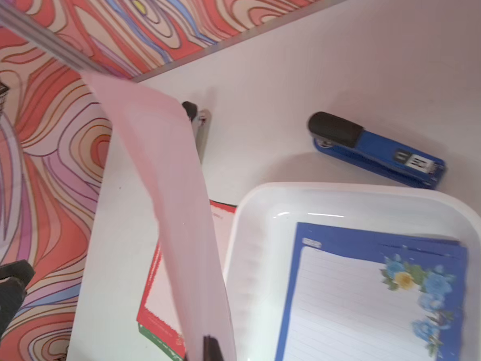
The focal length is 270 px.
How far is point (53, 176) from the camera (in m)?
0.694
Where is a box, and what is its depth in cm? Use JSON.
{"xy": [479, 251], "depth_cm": 23.5}
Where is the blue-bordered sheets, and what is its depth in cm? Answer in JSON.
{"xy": [367, 326], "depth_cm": 31.5}
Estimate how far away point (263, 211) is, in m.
0.379
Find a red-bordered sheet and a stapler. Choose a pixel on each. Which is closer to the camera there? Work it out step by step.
Red-bordered sheet: pixel (163, 301), depth ≈ 51.5 cm
Stapler: pixel (375, 150), depth ≈ 31.5 cm
Compare the depths: 31.5 < 51.5
Closer to the camera: stapler
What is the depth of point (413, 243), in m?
0.304
